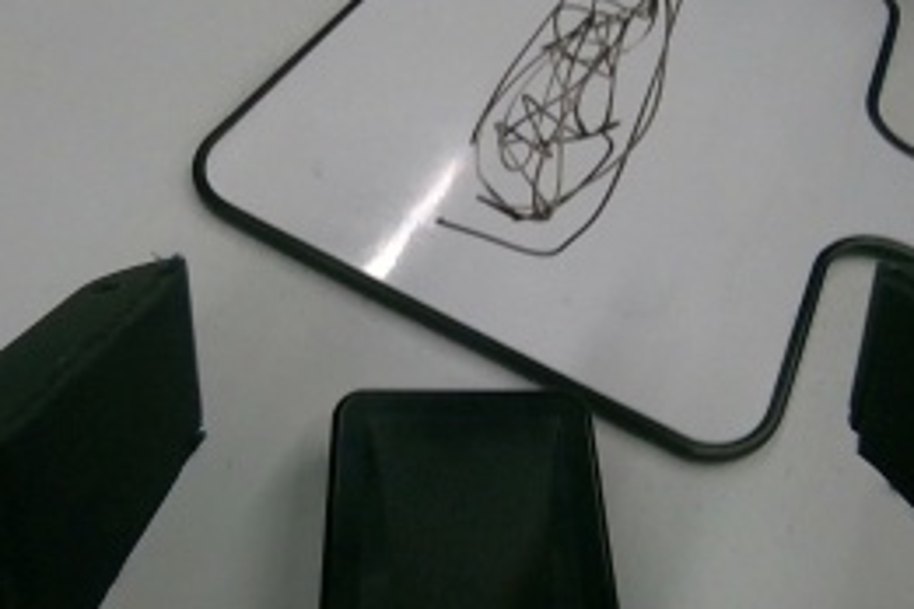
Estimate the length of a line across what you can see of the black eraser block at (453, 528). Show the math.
True span ≈ 4.8 cm
Endpoints: (327, 528), (604, 528)
Apparent span = 604 - 327 = 277 px
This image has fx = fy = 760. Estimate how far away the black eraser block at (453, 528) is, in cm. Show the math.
Distance from the camera = focal length * true span / apparent span = 760 * 4.8 / 277 = 13.2 cm
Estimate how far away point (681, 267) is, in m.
0.197
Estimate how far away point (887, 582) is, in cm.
15.8
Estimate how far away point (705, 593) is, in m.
0.154
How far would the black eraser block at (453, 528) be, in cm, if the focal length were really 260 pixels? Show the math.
Distance from the camera = focal length * true span / apparent span = 260 * 4.8 / 277 = 4.5 cm
